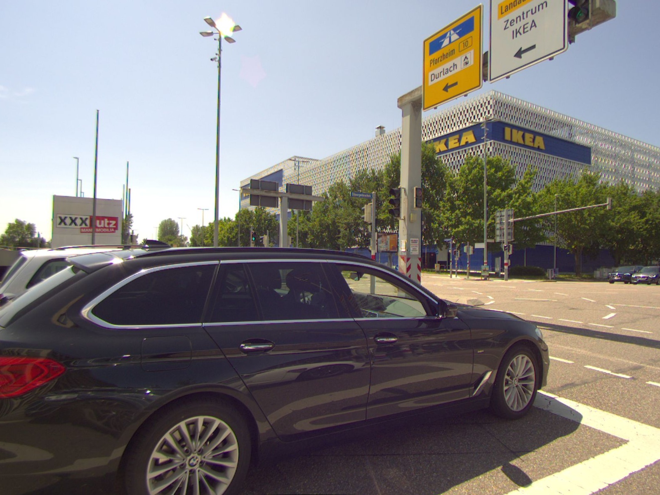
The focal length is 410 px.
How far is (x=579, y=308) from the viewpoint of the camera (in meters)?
11.7

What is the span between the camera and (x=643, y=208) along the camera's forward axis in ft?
194

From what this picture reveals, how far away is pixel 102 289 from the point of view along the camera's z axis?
207cm

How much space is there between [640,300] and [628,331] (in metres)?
7.69

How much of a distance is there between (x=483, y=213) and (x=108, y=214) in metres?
41.4

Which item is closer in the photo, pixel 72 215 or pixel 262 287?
pixel 262 287

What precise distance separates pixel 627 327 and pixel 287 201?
2283 centimetres

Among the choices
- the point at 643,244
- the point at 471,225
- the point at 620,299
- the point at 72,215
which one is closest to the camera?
the point at 620,299

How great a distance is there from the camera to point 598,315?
33.9ft

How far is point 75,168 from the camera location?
54311 mm

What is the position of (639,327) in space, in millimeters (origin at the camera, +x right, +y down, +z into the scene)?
(6265, 1564, 8550)

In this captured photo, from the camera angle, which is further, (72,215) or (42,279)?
(72,215)

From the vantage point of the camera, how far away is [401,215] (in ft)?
37.8

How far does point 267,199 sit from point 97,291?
26438 mm

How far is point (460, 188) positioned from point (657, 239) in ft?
107

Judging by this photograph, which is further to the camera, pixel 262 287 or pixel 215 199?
pixel 215 199

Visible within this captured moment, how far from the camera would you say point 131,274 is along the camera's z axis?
224cm

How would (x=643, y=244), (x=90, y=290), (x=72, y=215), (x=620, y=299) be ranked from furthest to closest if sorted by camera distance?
(x=643, y=244) → (x=72, y=215) → (x=620, y=299) → (x=90, y=290)

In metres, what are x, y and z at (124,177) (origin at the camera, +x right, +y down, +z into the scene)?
(-22.35, -7.27, 43.19)

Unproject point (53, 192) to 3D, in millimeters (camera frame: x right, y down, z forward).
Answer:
(-21936, -4192, 31186)

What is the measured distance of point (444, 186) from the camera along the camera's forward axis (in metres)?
62.7

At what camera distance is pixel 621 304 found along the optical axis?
1284cm

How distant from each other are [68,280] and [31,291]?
7.4 inches
